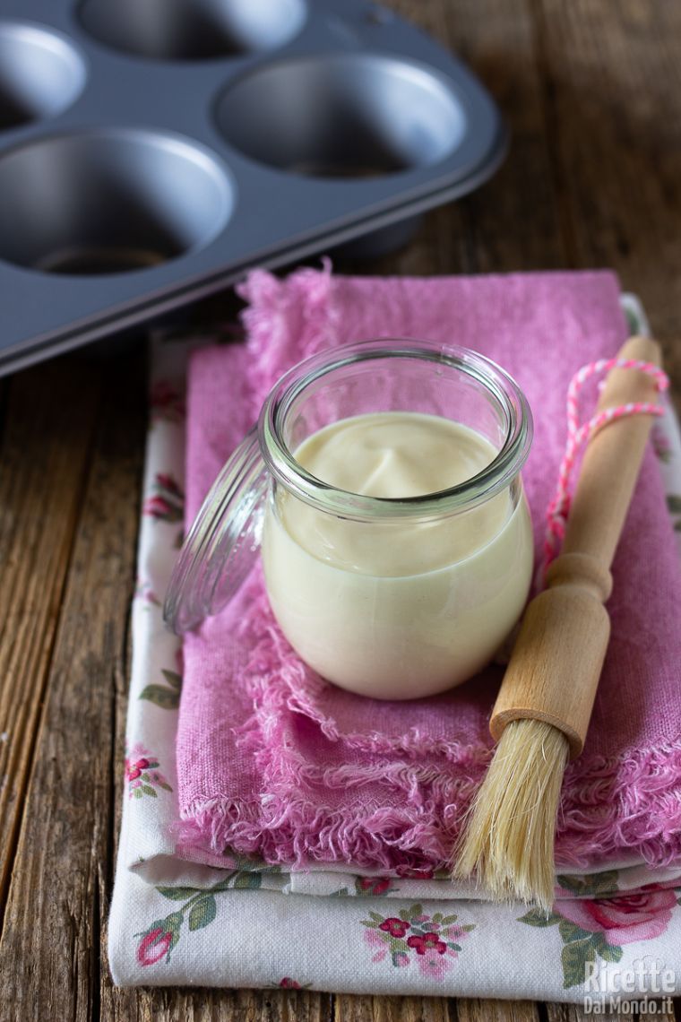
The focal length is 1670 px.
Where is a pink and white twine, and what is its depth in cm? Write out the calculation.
Position in the image: (586, 435)
Edges: (543, 569), (629, 359)
Size in the image = √((629 − 543)² + (569 − 359)²) = 227 px
Physical size ≈ 5.8 cm
Distance = focal length × physical size / size in the image = 1670 × 5.8 / 227 = 42.7 cm
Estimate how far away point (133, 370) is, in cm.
51.2
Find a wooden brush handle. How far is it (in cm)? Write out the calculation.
Position in the image: (582, 574)
Edges: (539, 717), (643, 337)
Size in the image = √((643 − 539)² + (717 − 337)²) = 394 px
Physical size ≈ 9.1 cm
Distance = focal length × physical size / size in the image = 1670 × 9.1 / 394 = 38.6 cm
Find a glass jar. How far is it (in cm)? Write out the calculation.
Position in the image: (395, 544)
Edges: (282, 629), (509, 378)
Size in the image = √((509 − 282)² + (629 − 378)²) = 338 px
Physical size ≈ 7.7 cm
Distance = focal length × physical size / size in the image = 1670 × 7.7 / 338 = 38.0 cm
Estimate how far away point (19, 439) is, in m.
0.49
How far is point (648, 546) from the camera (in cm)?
41.9
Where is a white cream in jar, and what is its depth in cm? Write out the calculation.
Position in the image: (397, 562)
Edges: (395, 411), (400, 697)
Size in the image = √((400 − 395)² + (697 − 411)²) = 286 px
Physical size ≈ 6.4 cm
Distance = focal length × physical size / size in the image = 1670 × 6.4 / 286 = 37.4 cm
